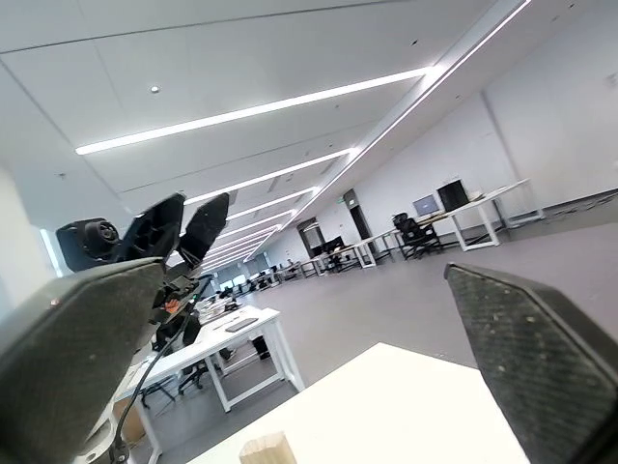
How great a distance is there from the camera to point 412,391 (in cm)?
54.5

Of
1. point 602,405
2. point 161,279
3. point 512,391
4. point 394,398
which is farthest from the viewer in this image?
point 394,398

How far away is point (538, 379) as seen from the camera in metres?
0.06

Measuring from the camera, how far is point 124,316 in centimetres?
7.9

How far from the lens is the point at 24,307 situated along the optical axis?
0.199ft

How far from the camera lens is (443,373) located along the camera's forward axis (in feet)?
1.83

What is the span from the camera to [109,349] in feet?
0.24

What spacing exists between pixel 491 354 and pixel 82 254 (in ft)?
0.98

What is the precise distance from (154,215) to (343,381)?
57.9cm

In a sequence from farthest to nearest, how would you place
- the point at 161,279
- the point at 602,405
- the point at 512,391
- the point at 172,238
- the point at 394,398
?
the point at 394,398, the point at 172,238, the point at 161,279, the point at 512,391, the point at 602,405

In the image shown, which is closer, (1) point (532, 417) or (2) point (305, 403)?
(1) point (532, 417)

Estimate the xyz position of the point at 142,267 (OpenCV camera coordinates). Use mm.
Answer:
(-49, 6, 87)

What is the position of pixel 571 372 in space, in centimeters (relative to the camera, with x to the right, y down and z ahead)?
(5.1, 2.4, 5.6)

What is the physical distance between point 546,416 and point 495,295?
0.089 feet

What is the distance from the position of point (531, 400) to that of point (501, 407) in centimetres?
1.3

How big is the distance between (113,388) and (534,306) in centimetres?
10.4

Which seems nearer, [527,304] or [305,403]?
[527,304]

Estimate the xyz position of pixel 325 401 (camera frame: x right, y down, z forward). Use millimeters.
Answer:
(38, 327, 627)

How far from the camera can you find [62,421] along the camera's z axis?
0.203 ft

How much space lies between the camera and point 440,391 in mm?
513

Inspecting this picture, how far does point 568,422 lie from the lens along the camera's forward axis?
0.06 metres

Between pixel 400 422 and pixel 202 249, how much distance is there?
42.6 cm

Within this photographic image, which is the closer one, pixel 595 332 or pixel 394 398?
pixel 595 332
